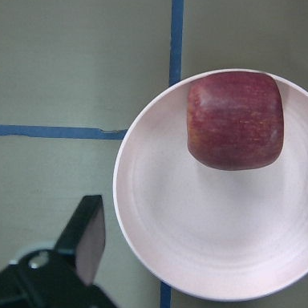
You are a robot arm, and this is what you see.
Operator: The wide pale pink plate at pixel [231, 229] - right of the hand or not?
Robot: yep
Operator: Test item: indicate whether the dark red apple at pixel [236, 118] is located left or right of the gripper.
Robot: The answer is right.
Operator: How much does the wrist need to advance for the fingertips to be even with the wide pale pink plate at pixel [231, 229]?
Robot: Looks like 16.0 cm.
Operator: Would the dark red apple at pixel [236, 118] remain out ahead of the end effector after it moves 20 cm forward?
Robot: nope
